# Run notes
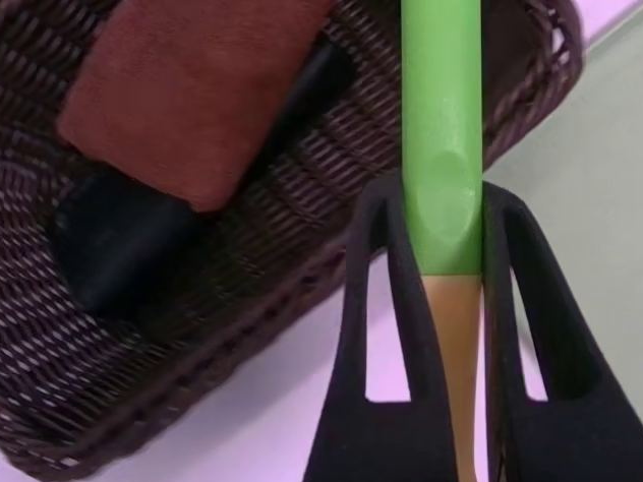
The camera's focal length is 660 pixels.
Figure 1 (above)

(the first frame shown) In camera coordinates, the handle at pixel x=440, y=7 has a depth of 119 millimetres.
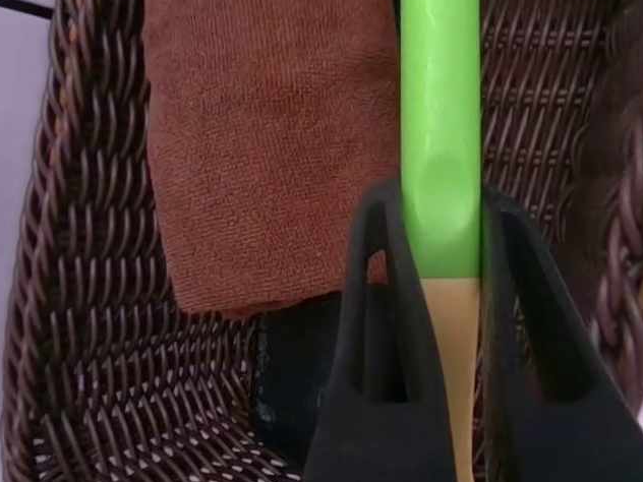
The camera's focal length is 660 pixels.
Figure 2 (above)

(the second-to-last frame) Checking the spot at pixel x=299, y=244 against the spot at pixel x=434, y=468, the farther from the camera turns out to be the spot at pixel x=299, y=244.
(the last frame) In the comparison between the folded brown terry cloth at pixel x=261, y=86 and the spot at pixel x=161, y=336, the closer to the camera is the folded brown terry cloth at pixel x=261, y=86.
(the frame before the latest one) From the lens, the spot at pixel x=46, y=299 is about 356 millimetres away.
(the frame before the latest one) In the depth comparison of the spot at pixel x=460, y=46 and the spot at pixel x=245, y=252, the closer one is the spot at pixel x=460, y=46.
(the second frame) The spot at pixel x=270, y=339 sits 265 millimetres from the camera.
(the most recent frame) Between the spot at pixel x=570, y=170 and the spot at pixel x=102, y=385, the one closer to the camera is the spot at pixel x=570, y=170.
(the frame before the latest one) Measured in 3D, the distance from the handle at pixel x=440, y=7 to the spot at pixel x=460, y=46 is 8 millimetres.
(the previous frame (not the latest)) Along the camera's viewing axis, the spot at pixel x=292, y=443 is 361 millimetres out.
